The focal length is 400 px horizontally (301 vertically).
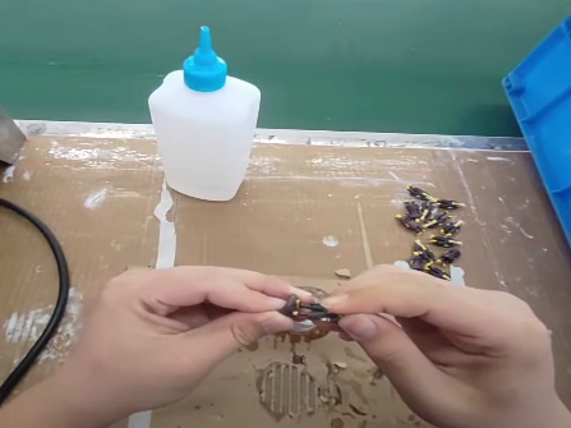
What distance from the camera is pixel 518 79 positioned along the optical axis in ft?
1.660

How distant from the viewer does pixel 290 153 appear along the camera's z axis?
43.8 cm

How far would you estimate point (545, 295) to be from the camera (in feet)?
1.290

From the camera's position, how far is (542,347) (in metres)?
0.195

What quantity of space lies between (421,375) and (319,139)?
0.339 meters

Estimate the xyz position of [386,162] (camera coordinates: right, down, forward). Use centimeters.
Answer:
(10.6, -7.3, 45.2)

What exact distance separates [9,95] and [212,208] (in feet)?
1.106

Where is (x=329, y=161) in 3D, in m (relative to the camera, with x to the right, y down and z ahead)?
(0.044, -0.074, 0.438)

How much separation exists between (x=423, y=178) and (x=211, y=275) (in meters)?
0.316

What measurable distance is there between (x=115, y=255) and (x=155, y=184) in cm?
10.3

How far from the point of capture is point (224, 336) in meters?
0.201

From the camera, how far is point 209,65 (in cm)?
23.5

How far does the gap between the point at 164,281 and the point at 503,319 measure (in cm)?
15.5

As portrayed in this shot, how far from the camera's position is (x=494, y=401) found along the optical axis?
19.3cm

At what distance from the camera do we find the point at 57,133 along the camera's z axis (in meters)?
0.406

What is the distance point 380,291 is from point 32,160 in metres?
0.376

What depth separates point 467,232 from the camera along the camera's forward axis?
1.369 feet

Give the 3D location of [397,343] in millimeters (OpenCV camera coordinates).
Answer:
(50, 79, 195)
